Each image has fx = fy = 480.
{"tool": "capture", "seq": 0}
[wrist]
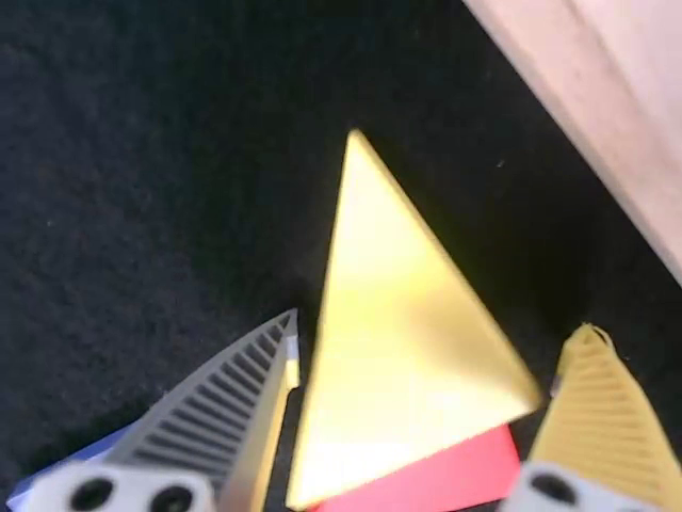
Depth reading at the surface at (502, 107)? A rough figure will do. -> Approximately 10 cm.
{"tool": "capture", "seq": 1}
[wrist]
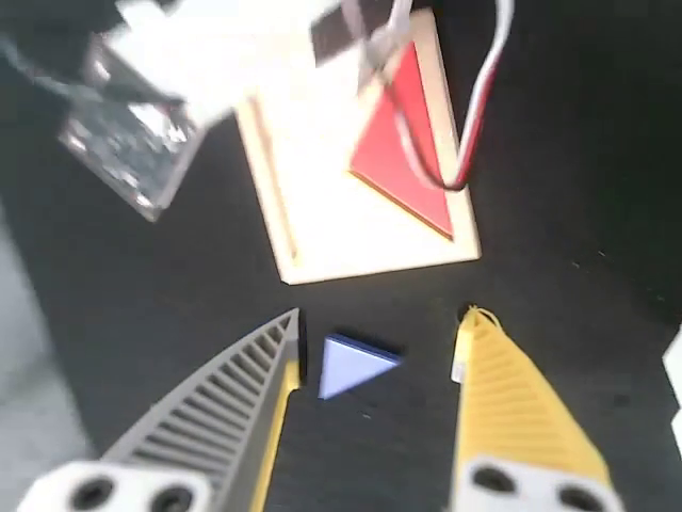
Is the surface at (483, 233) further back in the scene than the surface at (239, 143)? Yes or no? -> No.
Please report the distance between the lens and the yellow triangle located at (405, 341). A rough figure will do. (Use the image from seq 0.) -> It's roughly 10 cm from the lens.
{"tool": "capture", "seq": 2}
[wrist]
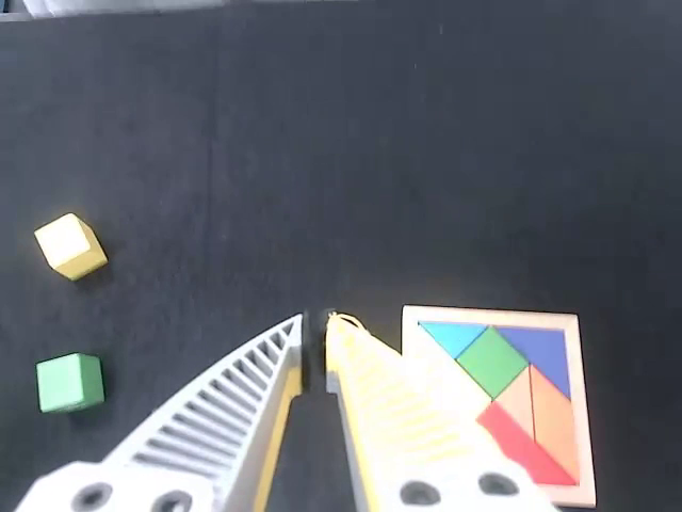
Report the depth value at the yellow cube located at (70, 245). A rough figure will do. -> That's 36 cm.
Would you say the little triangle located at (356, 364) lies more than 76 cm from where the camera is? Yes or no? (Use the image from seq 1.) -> No.
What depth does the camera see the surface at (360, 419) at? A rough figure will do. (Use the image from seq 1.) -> The camera is 33 cm from the surface at (360, 419).
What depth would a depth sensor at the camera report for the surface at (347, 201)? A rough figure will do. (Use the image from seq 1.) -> Estimated at 28 cm.
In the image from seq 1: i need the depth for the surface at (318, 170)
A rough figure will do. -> Around 29 cm.
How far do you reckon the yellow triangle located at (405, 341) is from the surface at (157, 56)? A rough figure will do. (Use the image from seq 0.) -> 7 cm or so.
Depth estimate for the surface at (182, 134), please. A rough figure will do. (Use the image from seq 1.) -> It's about 32 cm away.
